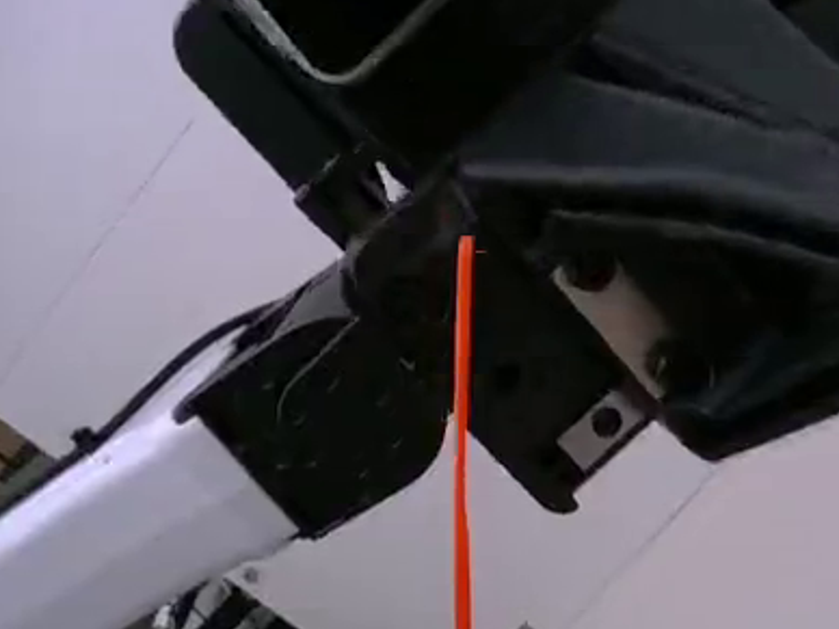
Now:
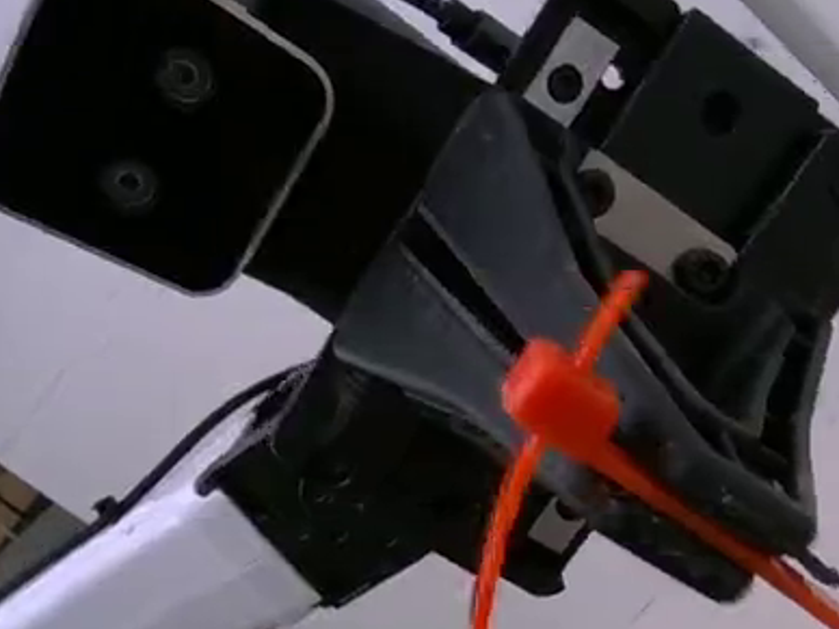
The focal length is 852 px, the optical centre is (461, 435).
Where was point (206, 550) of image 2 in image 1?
[182, 478]
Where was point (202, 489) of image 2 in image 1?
[179, 417]
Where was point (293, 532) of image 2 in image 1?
[274, 469]
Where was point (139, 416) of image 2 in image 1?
[125, 361]
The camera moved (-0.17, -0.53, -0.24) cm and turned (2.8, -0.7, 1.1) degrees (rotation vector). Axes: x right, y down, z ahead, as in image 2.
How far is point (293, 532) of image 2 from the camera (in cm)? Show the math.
Match in image 1: (274, 469)
Lens distortion: small
With the camera's turn undone = (274, 469) rotated by (-2.8, 0.7, -1.1) degrees = (285, 514)
Parallax in y = 514 - 532 = -18 px
Pixels from centre = 514 - 435 = 79 px
Depth = (focal length * move down - pixels from centre * move ahead) / parallax = (852 * (-0.53) - 79 * (-0.24)) / (-18) = (-451.56 - (-18.96)) / (-18) = -432.6 / (-18) = 24.0 cm
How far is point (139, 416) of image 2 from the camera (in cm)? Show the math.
Match in image 1: (125, 361)
Lens distortion: small
With the camera's turn undone = (125, 361) rotated by (-2.8, 0.7, -1.1) degrees = (137, 409)
Parallax in y = 409 - 416 = -7 px, too small to triangulate
Estimated depth ≈ 80.5 cm
